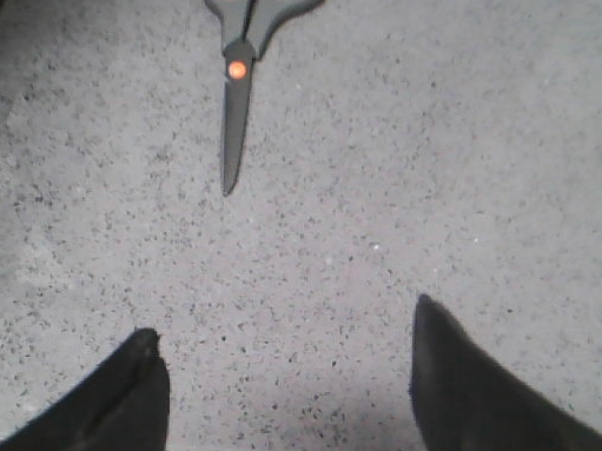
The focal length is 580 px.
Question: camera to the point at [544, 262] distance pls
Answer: Approx. 30.7 centimeters

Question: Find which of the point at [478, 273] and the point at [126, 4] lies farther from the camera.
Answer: The point at [126, 4]

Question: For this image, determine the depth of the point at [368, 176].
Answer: Approx. 31.8 centimeters

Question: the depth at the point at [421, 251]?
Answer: Approx. 30.1 centimeters

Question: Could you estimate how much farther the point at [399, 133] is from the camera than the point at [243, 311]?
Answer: Approx. 6.1 centimeters

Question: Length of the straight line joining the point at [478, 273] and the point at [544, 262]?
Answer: Approx. 3.7 centimeters

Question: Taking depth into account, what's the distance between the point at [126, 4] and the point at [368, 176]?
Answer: Approx. 18.6 centimeters

